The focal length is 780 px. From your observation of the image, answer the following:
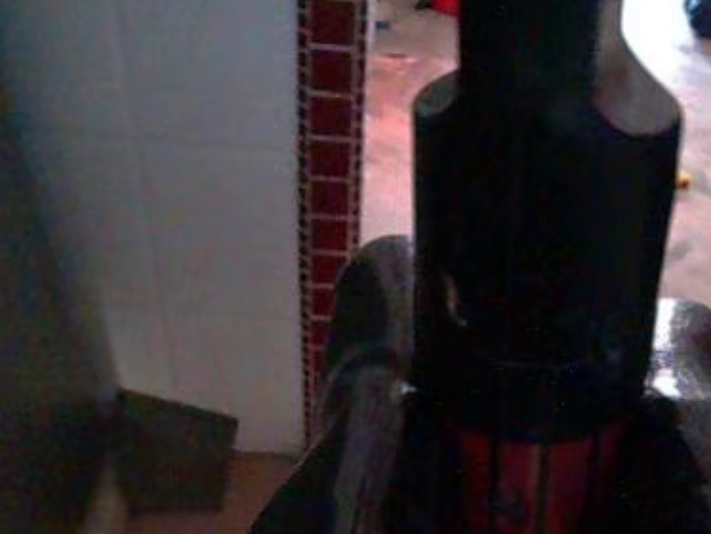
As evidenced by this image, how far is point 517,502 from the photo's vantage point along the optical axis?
0.08m

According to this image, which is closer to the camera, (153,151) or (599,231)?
(599,231)

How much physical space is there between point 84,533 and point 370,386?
105.0 cm

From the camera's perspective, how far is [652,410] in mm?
77

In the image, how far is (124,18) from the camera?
0.86 meters

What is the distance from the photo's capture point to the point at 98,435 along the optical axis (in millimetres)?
1069

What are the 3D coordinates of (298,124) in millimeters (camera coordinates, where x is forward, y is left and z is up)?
(902, 61, 157)

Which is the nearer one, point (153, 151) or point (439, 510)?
point (439, 510)

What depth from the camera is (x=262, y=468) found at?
3.870 ft

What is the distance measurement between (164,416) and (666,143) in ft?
3.73

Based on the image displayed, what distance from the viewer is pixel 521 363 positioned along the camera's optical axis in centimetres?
6.8

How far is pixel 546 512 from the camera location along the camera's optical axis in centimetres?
7.8

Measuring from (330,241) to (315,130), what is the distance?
14.3 centimetres

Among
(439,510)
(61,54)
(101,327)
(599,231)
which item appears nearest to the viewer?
(599,231)

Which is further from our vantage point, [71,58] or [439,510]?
[71,58]

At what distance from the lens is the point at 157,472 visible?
1102mm

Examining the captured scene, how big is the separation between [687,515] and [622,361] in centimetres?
1.5

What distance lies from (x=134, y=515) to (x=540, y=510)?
1.11 meters

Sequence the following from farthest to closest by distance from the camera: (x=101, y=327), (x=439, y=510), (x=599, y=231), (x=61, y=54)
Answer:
(x=101, y=327), (x=61, y=54), (x=439, y=510), (x=599, y=231)

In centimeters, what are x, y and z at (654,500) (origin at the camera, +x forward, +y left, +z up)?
(6.9, -2.8, -2.2)

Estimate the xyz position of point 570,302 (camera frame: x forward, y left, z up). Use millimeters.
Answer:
(64, -18, -3)

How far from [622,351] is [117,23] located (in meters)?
0.87

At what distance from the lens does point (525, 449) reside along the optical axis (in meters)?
0.07
